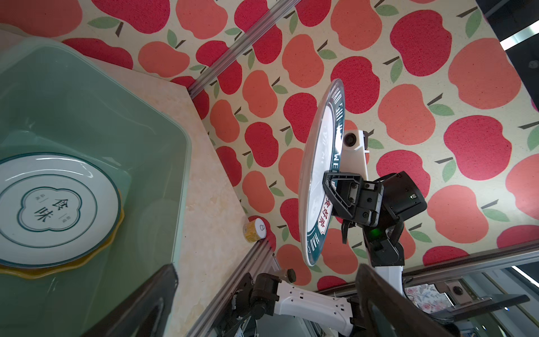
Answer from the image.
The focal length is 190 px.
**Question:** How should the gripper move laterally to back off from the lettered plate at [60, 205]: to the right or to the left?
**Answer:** Right

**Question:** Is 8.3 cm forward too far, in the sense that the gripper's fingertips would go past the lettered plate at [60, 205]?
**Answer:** No

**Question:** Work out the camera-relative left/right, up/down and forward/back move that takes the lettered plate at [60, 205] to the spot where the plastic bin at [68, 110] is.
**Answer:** Right 0.2 cm, up 15.6 cm, forward 1.1 cm

